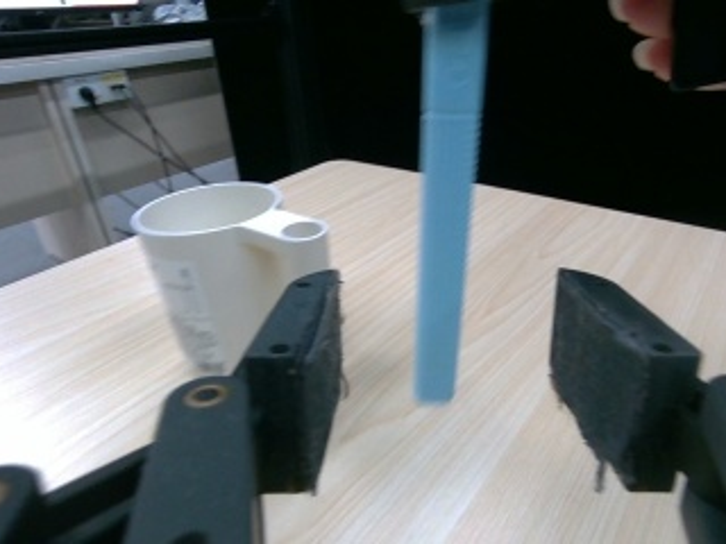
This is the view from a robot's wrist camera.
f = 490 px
Prompt: How much further from the lens than the surface at [659, 39] is the surface at [384, 116]? Answer in millimetres. Answer in a sentence.
Response: Depth difference is 1037 millimetres.

Prompt: Camera-to-surface at [266, 89] range? Answer in millimetres. Tell me briefly.
Response: Somewhere near 1296 millimetres.

Prompt: Could you check which is nearer to the camera, the surface at [255, 30] or the surface at [439, 209]? Answer in a sentence.
Response: The surface at [439, 209] is closest.

Prompt: how far between the surface at [255, 30] and the surface at [593, 431]
Answer in millimetres. Tell me briefly.
Response: Best guess: 1324 millimetres.

Prompt: Looking at this photo, is the surface at [593, 431] or the surface at [280, 112] farther from where the picture was taken? Answer in a sentence.
Response: The surface at [280, 112] is deeper.

Prompt: Kindly provide the distance between the surface at [659, 39] and the surface at [439, 209]. Answer in millimetres. Tell me briefly.
Response: Straight line: 92 millimetres.

